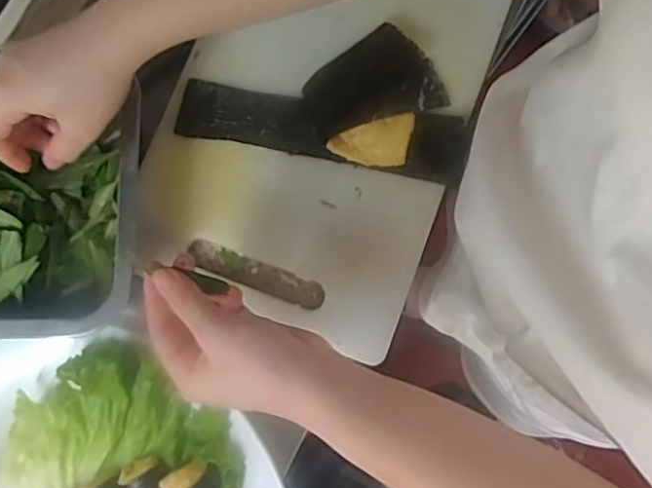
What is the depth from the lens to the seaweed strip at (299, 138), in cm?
47.1
